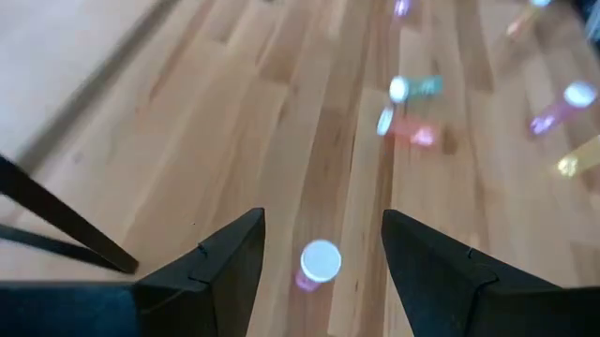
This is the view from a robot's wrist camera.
[request] If the right side of the image is trimmed away right up to the gripper, is the pink bottle at 579,94 removed?
[reply] yes
[request] A list of the two items meant to run from left to right was accidentally written right to left. Which item heads that mistaken list, the pink bottle at 579,94 or the white cap at 322,256?
[reply] the pink bottle
[request] If this photo were turned upside down, which would then appear higher in it: the pink bottle at 579,94 or the white cap at 322,256?
[reply] the white cap
